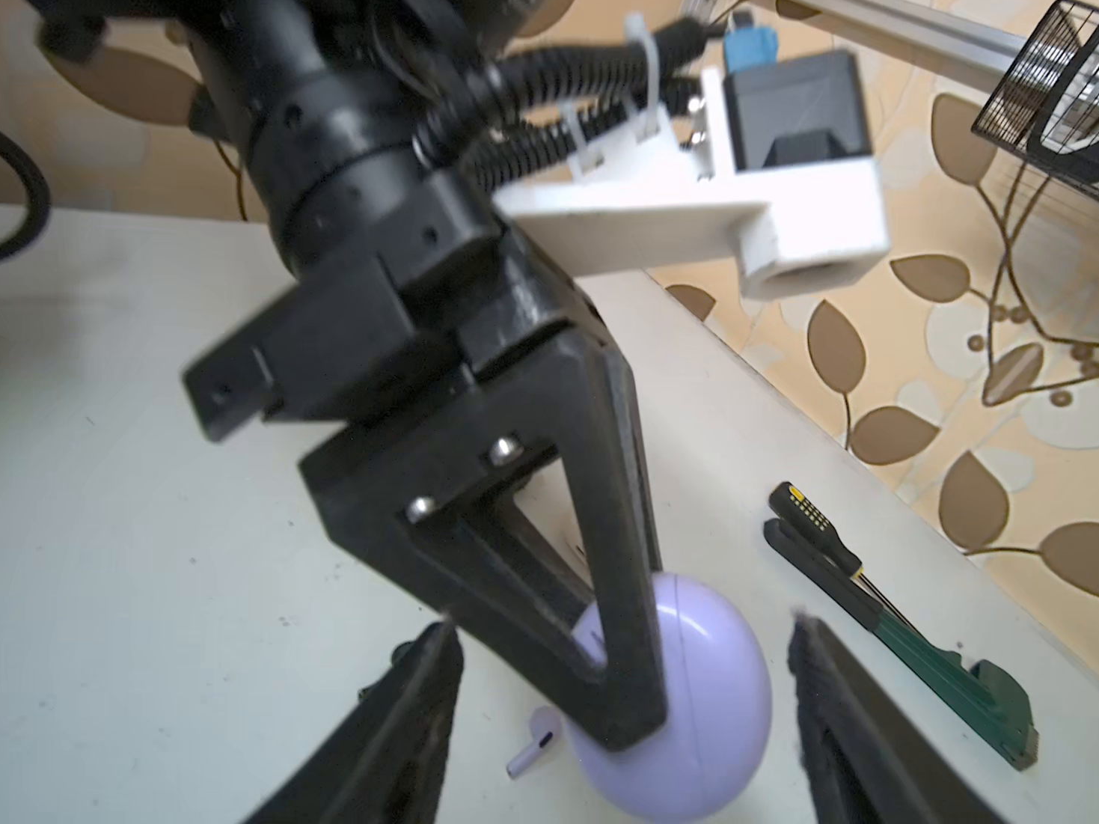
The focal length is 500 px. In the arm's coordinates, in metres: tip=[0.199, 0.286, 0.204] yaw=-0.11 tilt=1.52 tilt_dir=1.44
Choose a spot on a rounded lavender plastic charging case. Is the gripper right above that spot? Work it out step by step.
Rounded lavender plastic charging case: pixel (684, 772)
Where the gripper would land: (585, 703)
Gap right in the picture ≈ 0.026 m
Gap up in the picture ≈ -0.005 m
Picture right, in the arm's axes = (cos(yaw), sin(yaw)) = (cos(-0.11), sin(-0.11)) = (0.994, -0.110)
Picture up, in the arm's axes = (-sin(yaw), cos(yaw)) = (0.110, 0.994)
Move = gap right × picture right + gap up × picture up = 0.026 × (0.994, -0.110) + (-0.005) × (0.110, 0.994) = (0.025, -0.008) m
New position = tip + move = (0.199, 0.286) + (0.025, -0.008) = (0.224, 0.278) m
Length of the move = √(0.025² + (-0.008)²) = 0.026 m
Lined up (within 0.02 m)? 0.026 ≥ 0.02, so no
